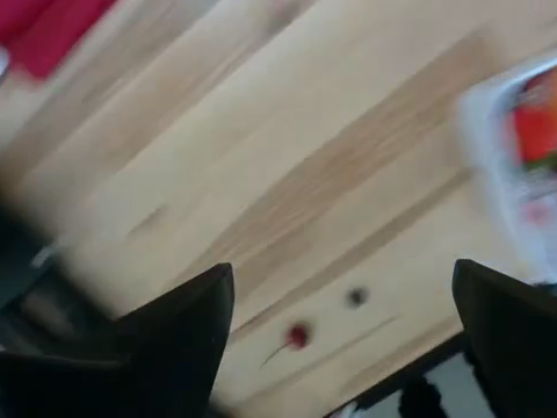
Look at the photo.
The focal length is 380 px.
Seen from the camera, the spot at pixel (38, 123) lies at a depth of 311 millimeters.
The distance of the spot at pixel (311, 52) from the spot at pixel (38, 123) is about 222 millimeters.
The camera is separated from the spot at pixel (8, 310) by 346 millimeters.
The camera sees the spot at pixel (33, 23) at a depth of 279 millimeters.
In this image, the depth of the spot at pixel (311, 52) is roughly 286 millimeters.
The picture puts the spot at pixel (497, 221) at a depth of 322 millimeters.
